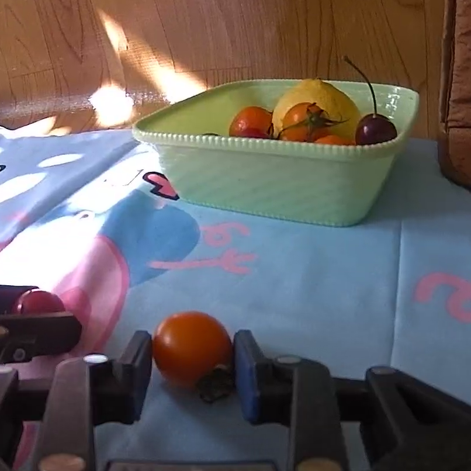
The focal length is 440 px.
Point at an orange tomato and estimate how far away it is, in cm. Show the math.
Location: (192, 346)
Edge pixels: (157, 366), (222, 324)
Size in the image = sqrt((222 - 157)**2 + (366 - 324)**2) = 77 px
Actual size ~ 2.5 cm
Distance = focal length * actual size / size in the image = 440 * 2.5 / 77 = 14.3 cm
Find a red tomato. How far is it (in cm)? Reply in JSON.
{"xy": [37, 302], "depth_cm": 18.2}
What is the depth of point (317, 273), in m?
0.202
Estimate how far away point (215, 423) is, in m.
0.142
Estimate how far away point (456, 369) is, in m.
0.137
